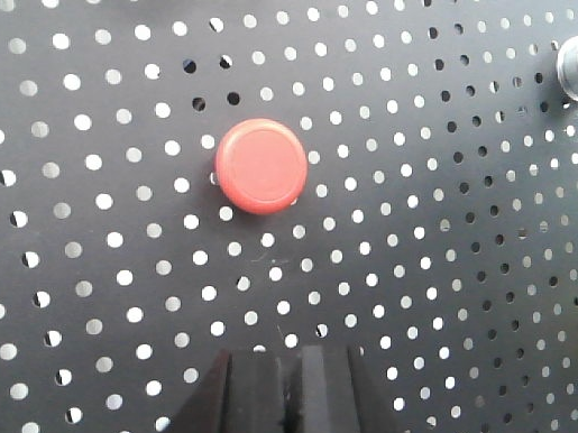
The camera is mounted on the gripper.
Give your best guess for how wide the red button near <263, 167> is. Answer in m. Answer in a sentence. The red button near <263, 167> measures 0.04 m across.
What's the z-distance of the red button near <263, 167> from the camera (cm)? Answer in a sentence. The estimated depth of the red button near <263, 167> from the camera is 23 cm.
